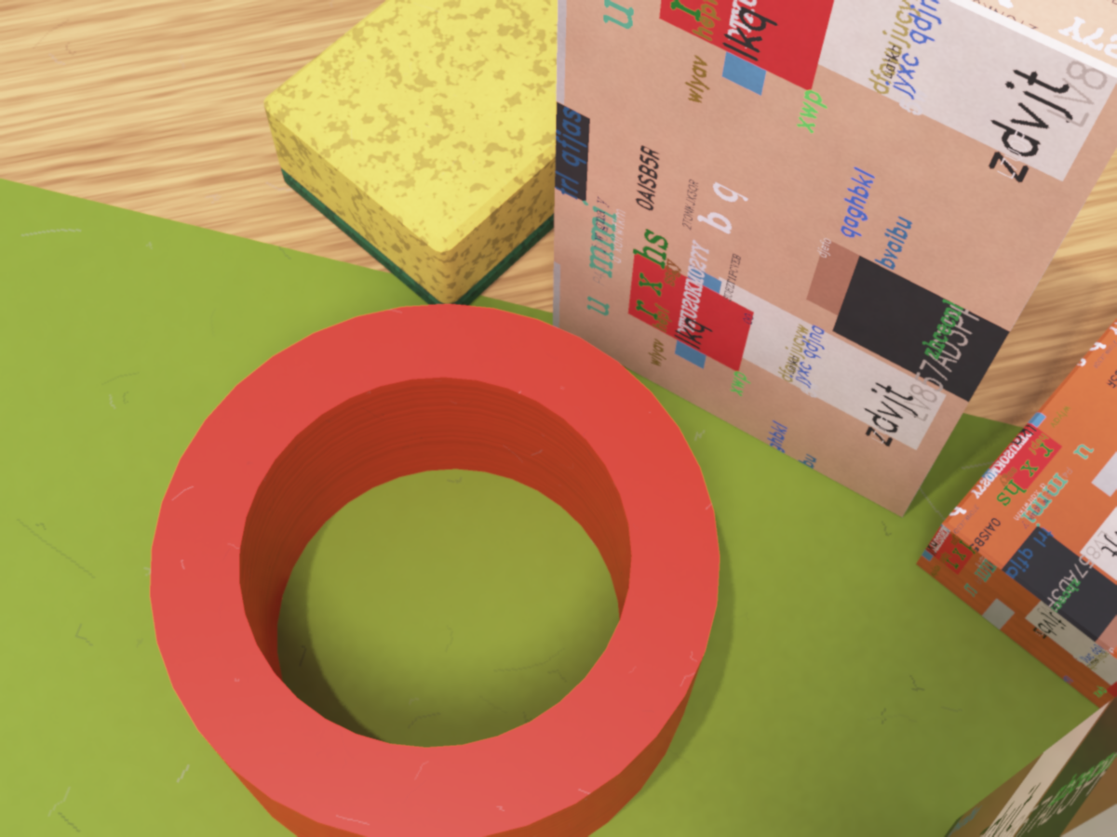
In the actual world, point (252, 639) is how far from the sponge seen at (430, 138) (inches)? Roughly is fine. 5 inches
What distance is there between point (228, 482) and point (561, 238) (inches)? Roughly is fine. 3 inches
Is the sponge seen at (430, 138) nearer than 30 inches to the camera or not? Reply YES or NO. YES
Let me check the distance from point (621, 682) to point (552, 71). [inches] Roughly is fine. 6 inches
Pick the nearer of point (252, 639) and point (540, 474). point (252, 639)
